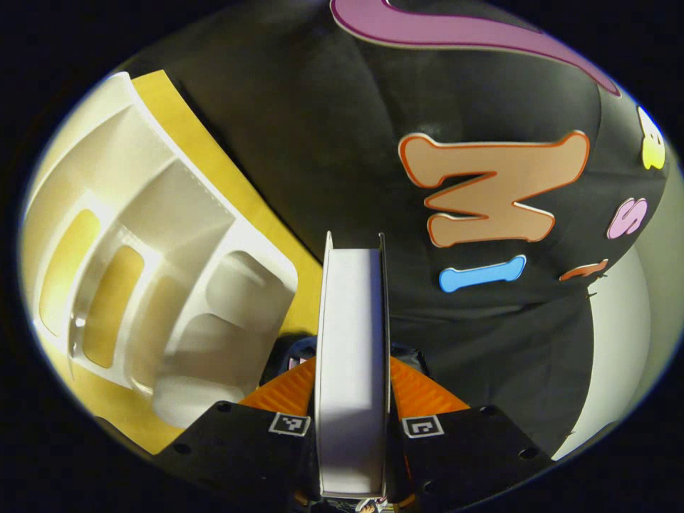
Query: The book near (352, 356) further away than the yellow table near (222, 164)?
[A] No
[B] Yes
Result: [A]
